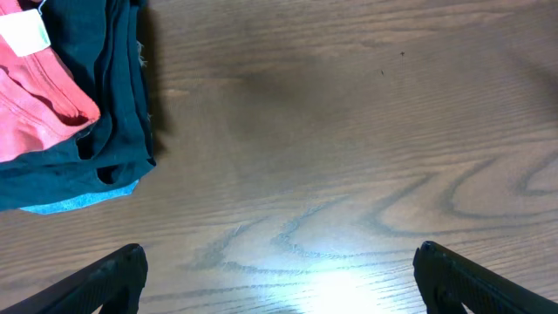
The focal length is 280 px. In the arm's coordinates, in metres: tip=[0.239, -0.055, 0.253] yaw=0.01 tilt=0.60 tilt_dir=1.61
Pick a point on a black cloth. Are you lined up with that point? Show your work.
Black cloth: pixel (98, 161)
Where the gripper would land if lowered vertically: (284, 214)
Error right in the image ≈ -0.182 m
Error up in the image ≈ 0.054 m
Image right, in the arm's axes = (cos(yaw), sin(yaw)) = (cos(0.01), sin(0.01)) = (1.000, 0.010)
Image up, in the arm's axes = (-sin(yaw), cos(yaw)) = (-0.010, 1.000)
Move = error right × image right + error up × image up = -0.182 × (1.000, 0.010) + 0.054 × (-0.010, 1.000) = (-0.183, 0.052) m
New position = tip + move = (0.239, -0.055) + (-0.183, 0.052) = (0.056, -0.003) m
Length of the move = √((-0.183)² + 0.052²) = 0.190 m
Lined up (within 0.02 m)? 0.190 ≥ 0.02, so no
